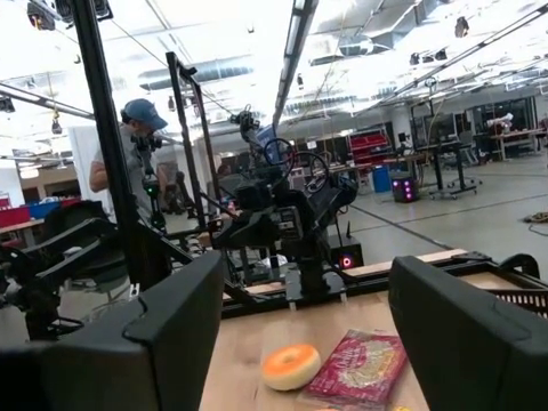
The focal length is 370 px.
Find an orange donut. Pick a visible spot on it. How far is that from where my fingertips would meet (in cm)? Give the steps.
Where the fingertips would meet: at (310, 266), depth ≈ 10.9 cm
Orange donut: at (290, 365), depth ≈ 49.5 cm
Forward = object depth - fingertip depth = 49.5 - 10.9 = 38.6 cm
Right of the fingertips ≈ 1.1 cm
Down from the fingertips ≈ 20.0 cm
Distance = √(forward² + right² + down²) = √(38.6² + 1.1² + 20.0²) = 43.5 cm
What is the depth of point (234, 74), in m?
5.161
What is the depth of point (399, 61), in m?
5.432
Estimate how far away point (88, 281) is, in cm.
305.9
